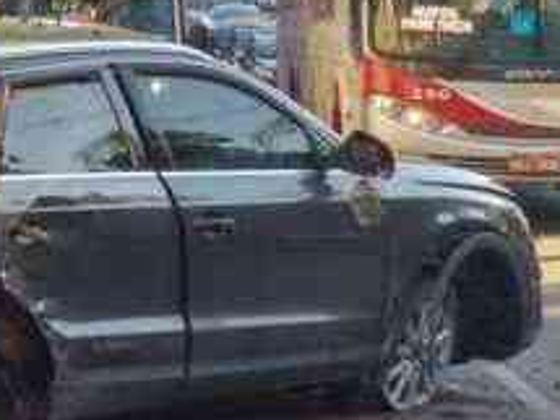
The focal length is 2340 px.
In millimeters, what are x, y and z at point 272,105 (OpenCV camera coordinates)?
(-32, -432, 9705)

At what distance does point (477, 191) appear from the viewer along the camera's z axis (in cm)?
1054

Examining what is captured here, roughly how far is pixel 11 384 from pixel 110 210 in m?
0.76

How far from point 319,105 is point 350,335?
12250mm

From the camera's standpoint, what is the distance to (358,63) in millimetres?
18780

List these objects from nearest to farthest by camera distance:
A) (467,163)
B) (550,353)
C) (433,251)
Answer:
(433,251)
(550,353)
(467,163)

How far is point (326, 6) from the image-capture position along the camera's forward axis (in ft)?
69.9

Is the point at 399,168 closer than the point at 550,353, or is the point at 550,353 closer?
the point at 399,168

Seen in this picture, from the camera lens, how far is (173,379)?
909cm

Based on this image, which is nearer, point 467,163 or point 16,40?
point 16,40

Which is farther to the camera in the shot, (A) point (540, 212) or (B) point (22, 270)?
(A) point (540, 212)

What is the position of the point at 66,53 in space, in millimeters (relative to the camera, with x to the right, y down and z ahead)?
(-827, -605, 9030)

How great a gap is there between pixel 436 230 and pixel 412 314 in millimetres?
385

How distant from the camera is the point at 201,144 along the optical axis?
9343 millimetres

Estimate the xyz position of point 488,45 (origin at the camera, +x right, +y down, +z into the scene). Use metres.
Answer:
(1.65, -1.30, 18.51)

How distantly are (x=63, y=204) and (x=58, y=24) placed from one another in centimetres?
126

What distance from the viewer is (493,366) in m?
11.6

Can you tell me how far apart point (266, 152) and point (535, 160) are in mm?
8928

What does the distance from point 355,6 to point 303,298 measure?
937 centimetres

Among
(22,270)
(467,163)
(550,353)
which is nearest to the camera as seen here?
(22,270)

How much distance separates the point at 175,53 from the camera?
942 cm

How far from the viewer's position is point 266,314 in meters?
9.47

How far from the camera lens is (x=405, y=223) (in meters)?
10.1
